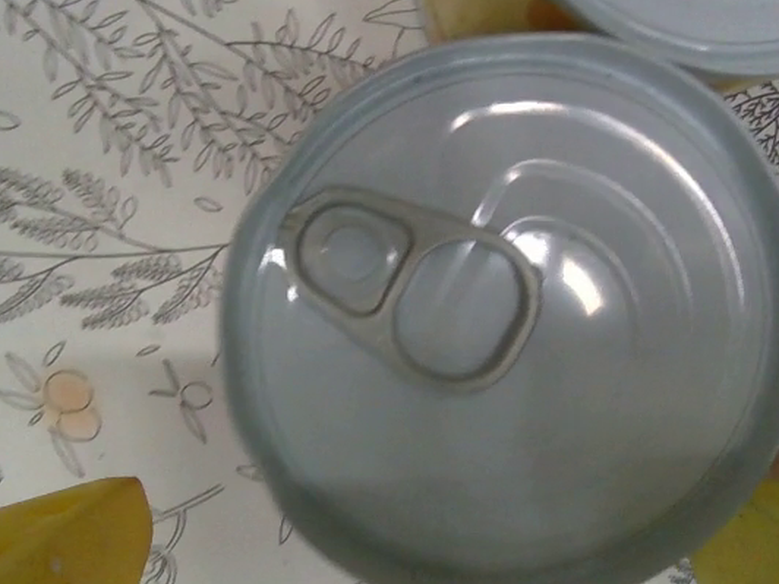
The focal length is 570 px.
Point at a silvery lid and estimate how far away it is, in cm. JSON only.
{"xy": [517, 297], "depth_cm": 7.1}
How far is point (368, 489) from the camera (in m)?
0.07
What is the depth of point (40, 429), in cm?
13.2
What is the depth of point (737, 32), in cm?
6.8
